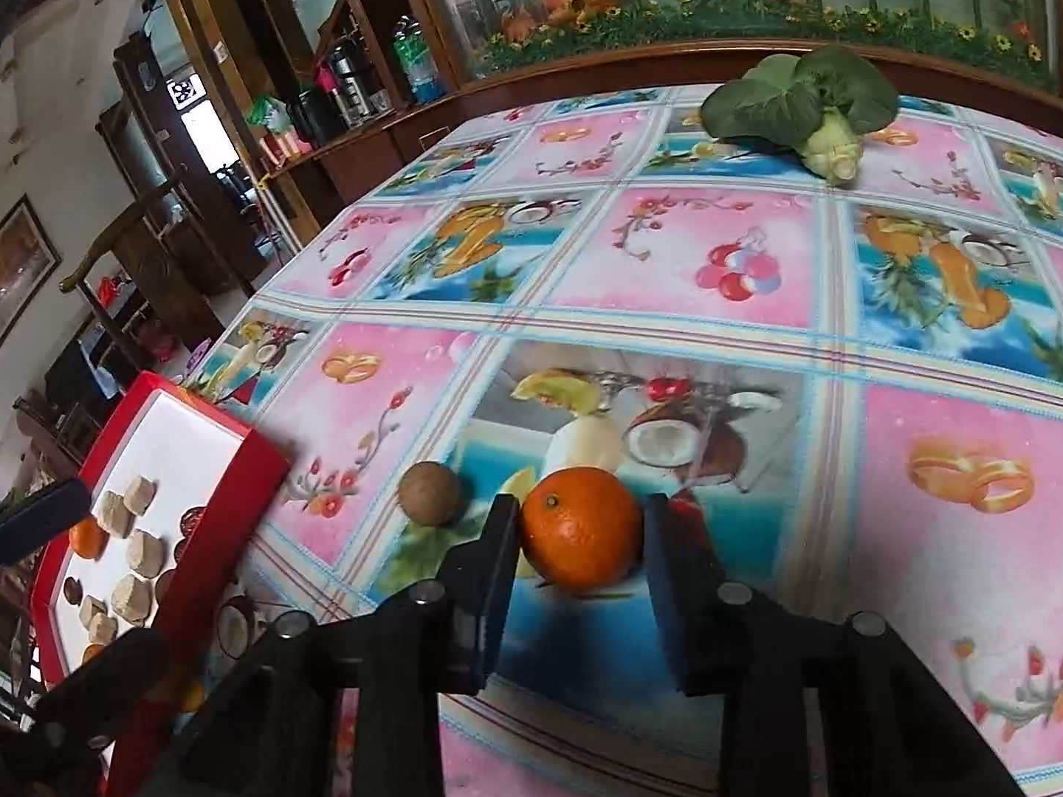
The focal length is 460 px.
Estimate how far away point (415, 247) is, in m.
0.309
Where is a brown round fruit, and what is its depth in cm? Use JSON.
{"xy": [428, 488], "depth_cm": 14.4}
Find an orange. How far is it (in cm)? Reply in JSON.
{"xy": [580, 519], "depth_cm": 10.8}
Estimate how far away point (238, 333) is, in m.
0.301
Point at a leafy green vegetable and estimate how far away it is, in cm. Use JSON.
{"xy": [813, 102], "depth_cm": 21.0}
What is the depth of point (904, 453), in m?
0.119
